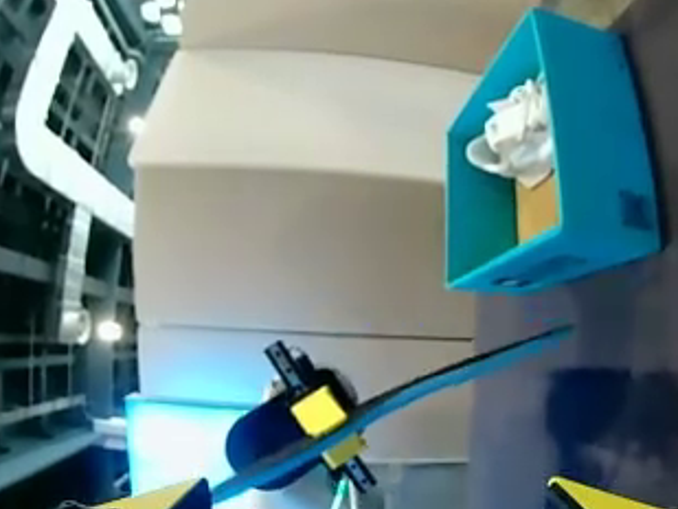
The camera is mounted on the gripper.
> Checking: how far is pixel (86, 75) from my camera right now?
It's roughly 5.575 m from the lens.
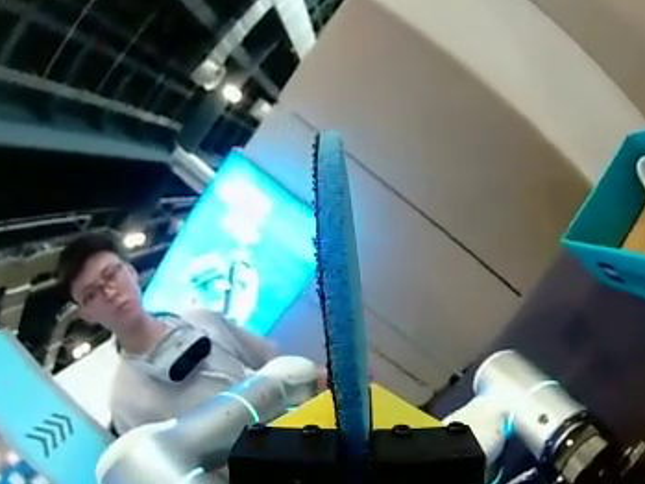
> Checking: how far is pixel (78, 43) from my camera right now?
It's roughly 4.470 m from the lens.
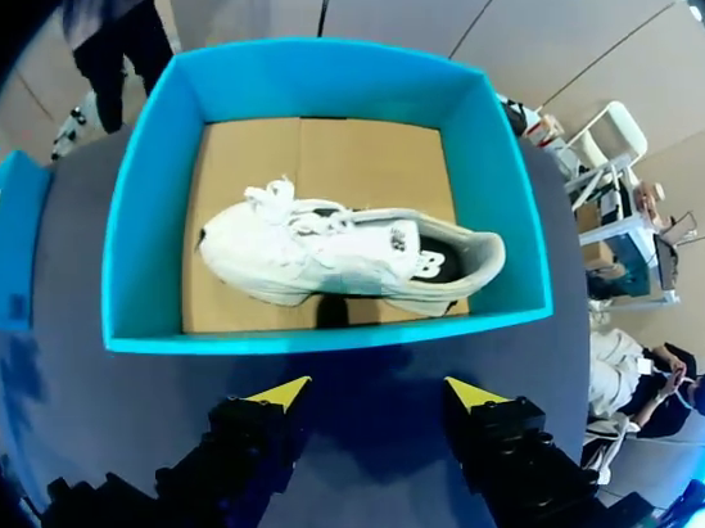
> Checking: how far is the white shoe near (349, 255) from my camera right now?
It's roughly 0.204 m from the lens.
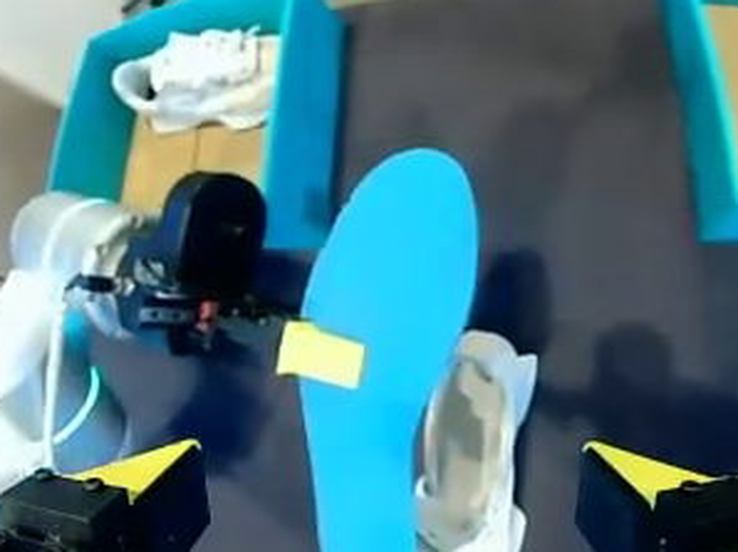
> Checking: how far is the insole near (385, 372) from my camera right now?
It's roughly 0.249 m from the lens.
